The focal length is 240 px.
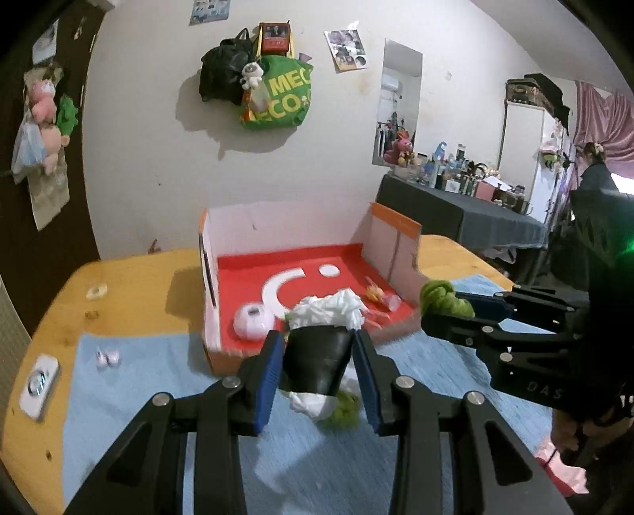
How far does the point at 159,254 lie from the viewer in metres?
0.423

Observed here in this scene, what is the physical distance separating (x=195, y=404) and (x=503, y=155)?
2445 mm

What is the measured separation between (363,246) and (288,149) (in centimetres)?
98.1

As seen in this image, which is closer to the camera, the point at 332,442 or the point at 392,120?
the point at 332,442

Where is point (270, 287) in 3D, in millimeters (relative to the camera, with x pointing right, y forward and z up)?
(-69, 351, -18)

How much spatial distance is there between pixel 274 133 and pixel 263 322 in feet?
3.818

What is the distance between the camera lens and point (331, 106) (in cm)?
108.7

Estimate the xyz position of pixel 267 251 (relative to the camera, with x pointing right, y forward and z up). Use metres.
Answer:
(-0.082, 0.386, 0.038)

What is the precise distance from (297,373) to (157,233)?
1.440 metres

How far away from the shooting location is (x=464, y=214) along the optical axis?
33.60 inches

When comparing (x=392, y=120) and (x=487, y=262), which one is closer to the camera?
(x=392, y=120)

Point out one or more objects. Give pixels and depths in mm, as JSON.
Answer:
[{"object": "open red box", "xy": [301, 273], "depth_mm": 389}, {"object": "green plush", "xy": [444, 299], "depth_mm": 144}, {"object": "black-and-white plush toy", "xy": [317, 357], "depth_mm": 109}, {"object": "blue towel", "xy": [140, 370], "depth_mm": 197}]

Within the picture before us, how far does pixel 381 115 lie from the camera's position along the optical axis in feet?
3.871

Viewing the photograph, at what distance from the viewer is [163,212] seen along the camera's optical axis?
44.34 inches

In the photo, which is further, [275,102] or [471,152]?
[471,152]

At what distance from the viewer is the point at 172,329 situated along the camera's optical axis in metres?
0.265

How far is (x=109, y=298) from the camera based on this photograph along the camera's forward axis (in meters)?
0.290

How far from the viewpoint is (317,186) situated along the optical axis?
52.27 inches
